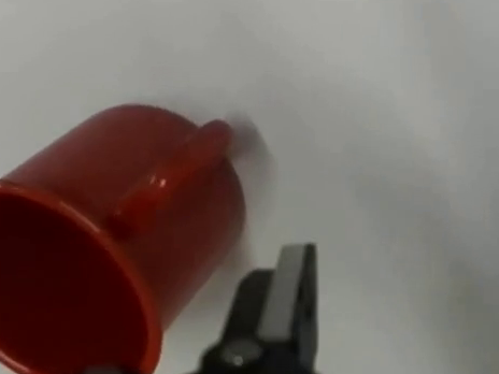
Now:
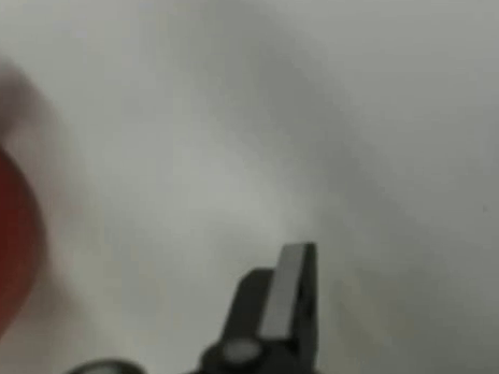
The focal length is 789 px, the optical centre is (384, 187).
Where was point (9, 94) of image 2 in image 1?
[244, 137]
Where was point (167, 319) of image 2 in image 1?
hidden
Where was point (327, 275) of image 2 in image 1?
[410, 286]
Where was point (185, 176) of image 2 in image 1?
[337, 207]
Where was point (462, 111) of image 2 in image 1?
out of view
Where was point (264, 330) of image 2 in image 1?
on the gripper
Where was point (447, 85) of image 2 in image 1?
out of view
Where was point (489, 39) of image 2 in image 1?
out of view
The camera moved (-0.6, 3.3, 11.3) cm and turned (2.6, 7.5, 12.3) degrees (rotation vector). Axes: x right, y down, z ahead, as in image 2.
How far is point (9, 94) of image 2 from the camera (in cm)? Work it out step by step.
In image 1: (244, 137)
Lens distortion: small
Without the rotation = (244, 137) rotated by (-2.6, -7.5, -12.3) degrees = (131, 215)
Disparity in x = 131 - 9 = 122 px
Pixels from centre = 131 - 384 = -253 px
Depth = (focal length × move right - pixels from centre × move ahead) / disparity = (789 × (-0.6) - (-253) × 11.3) / 122 = (-473.4 - (-2858.9)) / 122 = 2385.5 / 122 = 19.6 cm
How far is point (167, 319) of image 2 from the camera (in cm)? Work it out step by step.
In image 1: hidden, so can't triangulate
Estimated depth ≈ 22.0 cm
